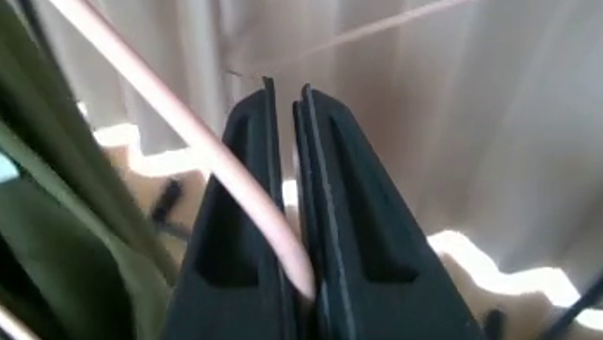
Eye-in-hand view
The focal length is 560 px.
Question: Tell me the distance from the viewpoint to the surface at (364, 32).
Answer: 32.4 in

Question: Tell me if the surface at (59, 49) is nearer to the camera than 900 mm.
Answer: no

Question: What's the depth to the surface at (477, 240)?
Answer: 49.8 in

